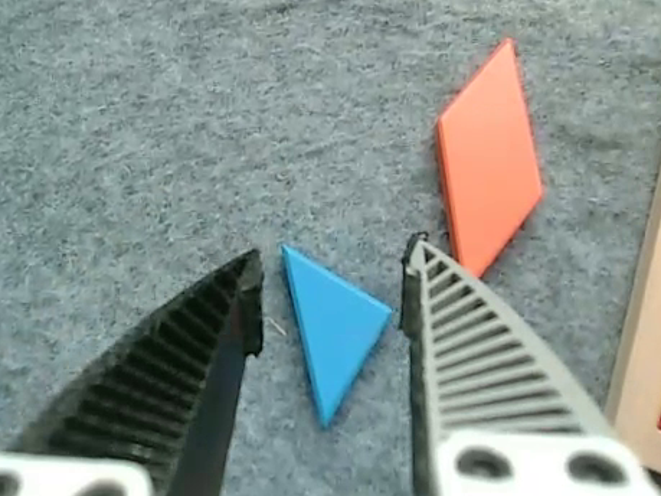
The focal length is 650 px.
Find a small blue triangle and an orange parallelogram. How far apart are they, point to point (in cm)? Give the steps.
Small blue triangle: at (334, 325), depth ≈ 16.7 cm
Orange parallelogram: at (491, 162), depth ≈ 17.6 cm
Gap in the image plane ≈ 6.0 cm
Depth gap = 17.6 - 16.7 = 0.9 cm
Straight-line distance = √(gap in the image plane² + depth gap²) = √(6.0² + 0.9²) = 6.1 cm
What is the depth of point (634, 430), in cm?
15.7
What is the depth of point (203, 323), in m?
0.11
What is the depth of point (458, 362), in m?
0.09
